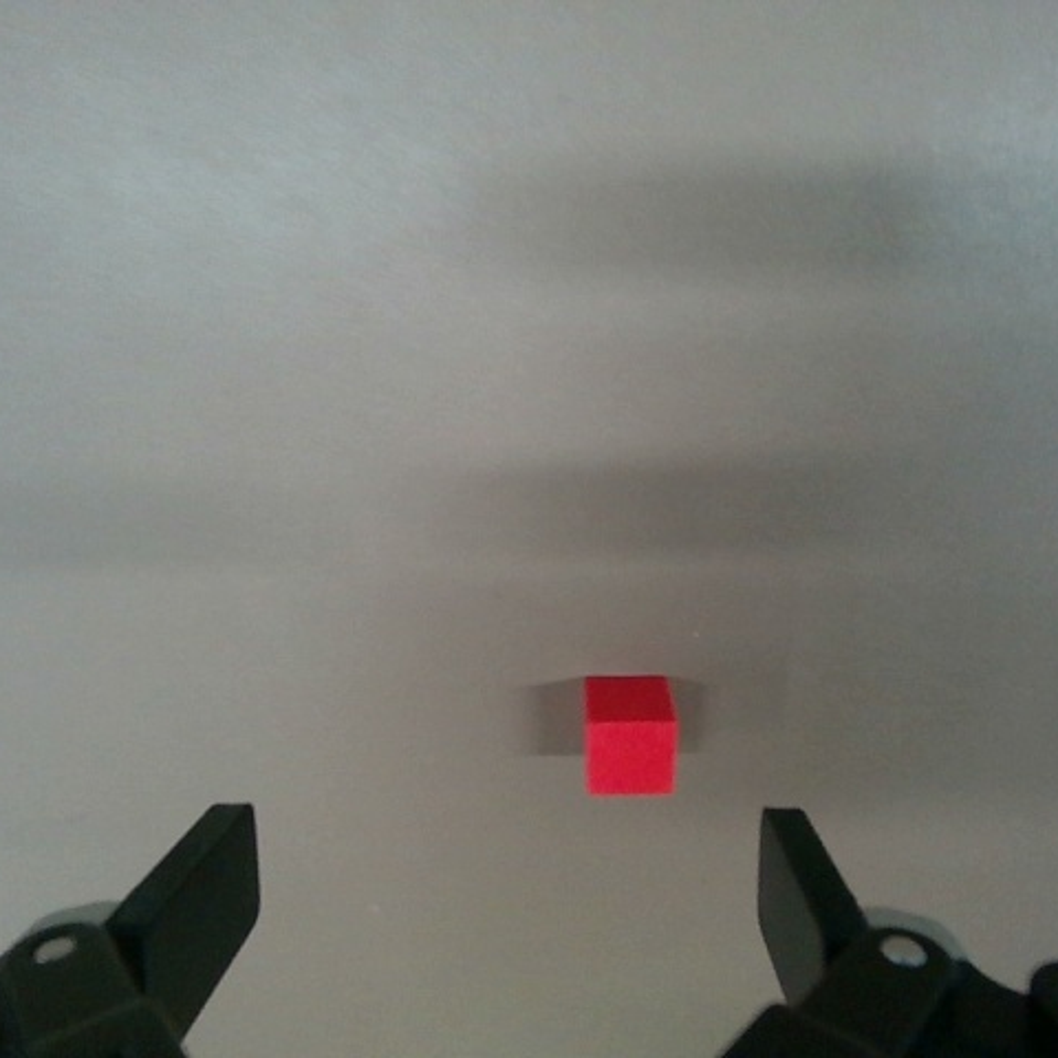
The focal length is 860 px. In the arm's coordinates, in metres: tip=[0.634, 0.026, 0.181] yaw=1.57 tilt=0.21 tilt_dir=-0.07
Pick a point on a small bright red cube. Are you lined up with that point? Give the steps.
Small bright red cube: at (633, 728)
Where the gripper would land: (543, 562)
Offset right in the picture ~ 0.033 m
Offset up in the picture ~ -0.057 m
Picture right, in the arm's axes = (cos(yaw), sin(yaw)) = (cos(1.57), sin(1.57)) = (0.001, 1.000)
Picture up, in the arm's axes = (-sin(yaw), cos(yaw)) = (-1.000, 0.001)
Move = offset right * picture right + offset up * picture up = 0.033 * (0.001, 1.000) + (-0.057) * (-1.000, 0.001) = (0.057, 0.033) m
Goal = tip + move = (0.634, 0.026) + (0.057, 0.033) = (0.691, 0.059) m
Distance to move = sqrt(0.057**2 + 0.033**2) = 0.066 m
Lined up (within 0.02 m)? 0.066 >= 0.02, so no
